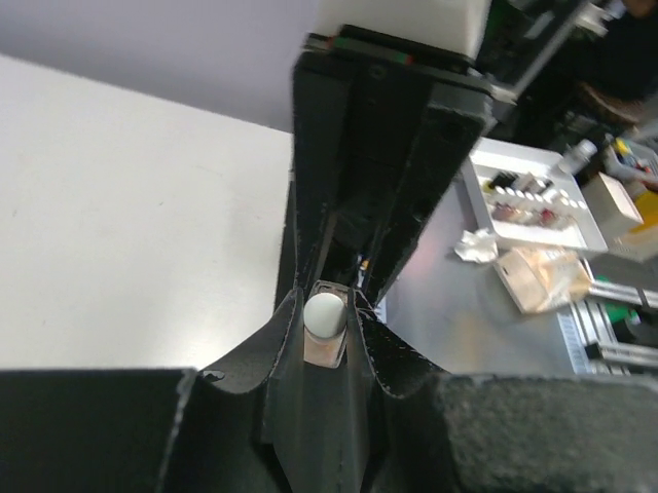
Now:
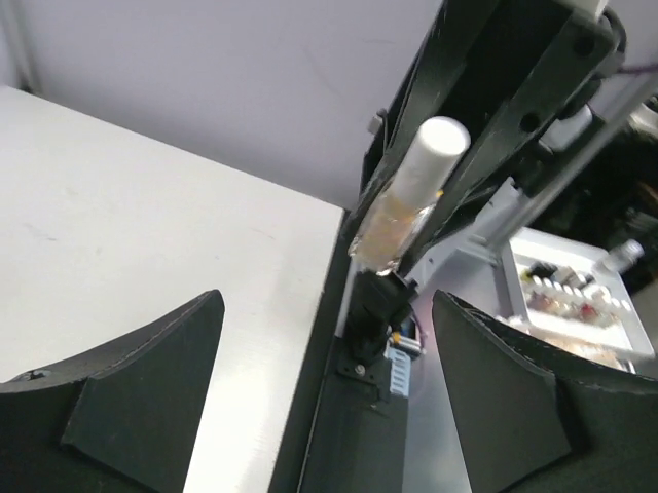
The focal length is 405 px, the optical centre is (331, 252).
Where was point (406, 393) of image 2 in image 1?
[384, 320]
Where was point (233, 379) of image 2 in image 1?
[203, 333]
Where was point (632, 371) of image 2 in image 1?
[587, 267]
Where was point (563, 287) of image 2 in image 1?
[525, 193]
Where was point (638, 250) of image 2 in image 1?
[592, 148]
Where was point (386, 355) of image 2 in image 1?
[359, 286]
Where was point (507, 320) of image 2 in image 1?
[473, 236]
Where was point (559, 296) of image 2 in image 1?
[521, 203]
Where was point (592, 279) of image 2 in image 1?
[551, 183]
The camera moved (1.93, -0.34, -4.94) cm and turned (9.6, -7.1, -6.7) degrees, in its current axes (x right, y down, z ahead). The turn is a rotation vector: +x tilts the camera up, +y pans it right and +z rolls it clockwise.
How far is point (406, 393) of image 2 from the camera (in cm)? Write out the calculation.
Match in image 1: (384, 320)
Lens distortion: small
Corrected for the turn = (384, 320) rotated by (-9.6, 7.1, 6.7) degrees = (427, 404)
Disparity in x = 427 - 406 = 21 px
Pixels from centre = 427 - 331 = 96 px
Depth = (focal length · move right - pixels from centre · move ahead) / disparity = (405 · 1.93 - 96 · (-4.94)) / 21 = (781.65 - (-474.24)) / 21 = 1255.89 / 21 = 59.8 cm
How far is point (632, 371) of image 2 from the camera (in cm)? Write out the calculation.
Match in image 1: (587, 267)
Lens distortion: small
Corrected for the turn = (587, 267) rotated by (-9.6, 7.1, 6.7) degrees = (664, 378)
Disparity in x = 664 - 632 = 32 px
Pixels from centre = 664 - 331 = 333 px
Depth = (focal length · move right - pixels from centre · move ahead) / disparity = (405 · 1.93 - 333 · (-4.94)) / 32 = (781.65 - (-1645.02)) / 32 = 2426.67 / 32 = 75.8 cm
